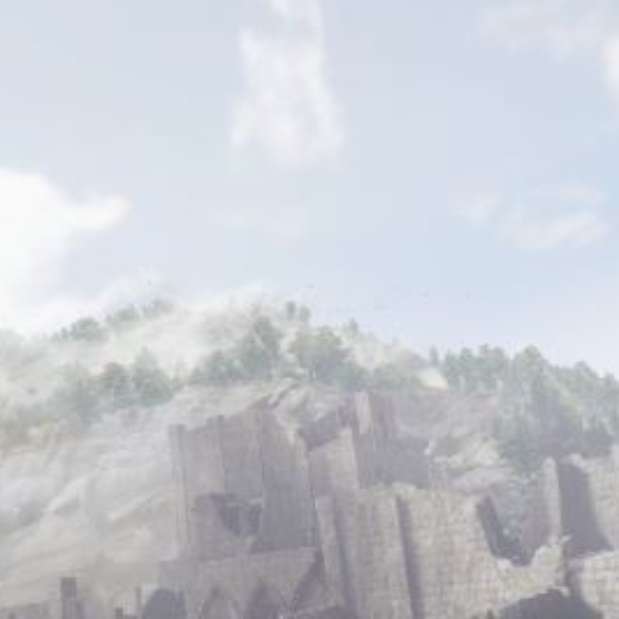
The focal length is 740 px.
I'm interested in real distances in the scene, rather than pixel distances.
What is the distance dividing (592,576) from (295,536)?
93.6ft

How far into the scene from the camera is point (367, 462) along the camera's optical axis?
68887 millimetres

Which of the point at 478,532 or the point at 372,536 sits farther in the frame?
the point at 372,536

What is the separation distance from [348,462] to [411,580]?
96.8 feet

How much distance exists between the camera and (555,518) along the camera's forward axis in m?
40.1

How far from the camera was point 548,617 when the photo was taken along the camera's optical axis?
29246 millimetres

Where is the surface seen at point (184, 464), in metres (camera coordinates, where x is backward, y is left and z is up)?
(-76.30, 11.99, -16.59)

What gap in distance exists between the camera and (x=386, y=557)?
38851 millimetres

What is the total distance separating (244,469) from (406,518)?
3657 centimetres

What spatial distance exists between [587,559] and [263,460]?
44801mm

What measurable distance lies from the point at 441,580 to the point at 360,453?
3168 centimetres

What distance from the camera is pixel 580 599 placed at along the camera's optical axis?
3007cm

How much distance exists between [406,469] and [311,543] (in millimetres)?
23603

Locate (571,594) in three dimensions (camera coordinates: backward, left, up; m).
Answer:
(-30.23, -11.54, -12.76)

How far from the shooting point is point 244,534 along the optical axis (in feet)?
196

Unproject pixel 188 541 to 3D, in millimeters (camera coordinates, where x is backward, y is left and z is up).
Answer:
(-73795, 11289, -23700)

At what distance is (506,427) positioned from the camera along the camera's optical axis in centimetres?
7593

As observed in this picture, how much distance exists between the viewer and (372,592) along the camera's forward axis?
129 feet

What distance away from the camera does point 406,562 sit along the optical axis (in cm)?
3737
